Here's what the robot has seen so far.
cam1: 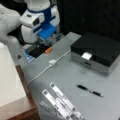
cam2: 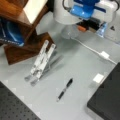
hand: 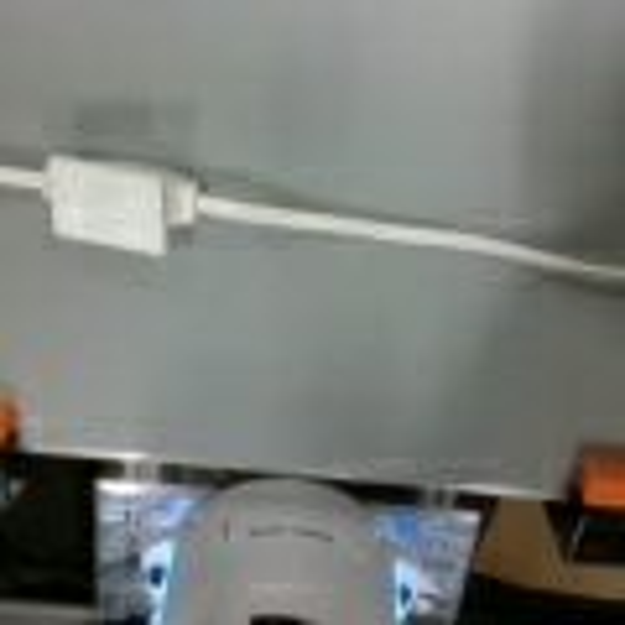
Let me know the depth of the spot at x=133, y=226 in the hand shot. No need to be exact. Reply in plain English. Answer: Relative to the camera, the spot at x=133, y=226 in the hand shot sits at a depth of 294 mm.
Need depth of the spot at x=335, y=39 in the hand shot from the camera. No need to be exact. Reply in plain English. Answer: The camera's distance to the spot at x=335, y=39 in the hand shot comes out to 290 mm.
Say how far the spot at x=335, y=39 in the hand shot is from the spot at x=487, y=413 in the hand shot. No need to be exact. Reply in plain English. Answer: The vector from the spot at x=335, y=39 in the hand shot to the spot at x=487, y=413 in the hand shot has a length of 175 mm.
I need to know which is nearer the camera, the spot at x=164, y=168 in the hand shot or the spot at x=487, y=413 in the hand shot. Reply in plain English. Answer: In the depth comparison of the spot at x=164, y=168 in the hand shot and the spot at x=487, y=413 in the hand shot, the closer one is the spot at x=164, y=168 in the hand shot.
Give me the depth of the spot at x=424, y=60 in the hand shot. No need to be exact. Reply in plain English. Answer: Measured from the camera, the spot at x=424, y=60 in the hand shot is 293 mm away.
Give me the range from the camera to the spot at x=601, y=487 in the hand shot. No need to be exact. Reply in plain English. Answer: From where the picture was taken, the spot at x=601, y=487 in the hand shot is about 360 mm away.
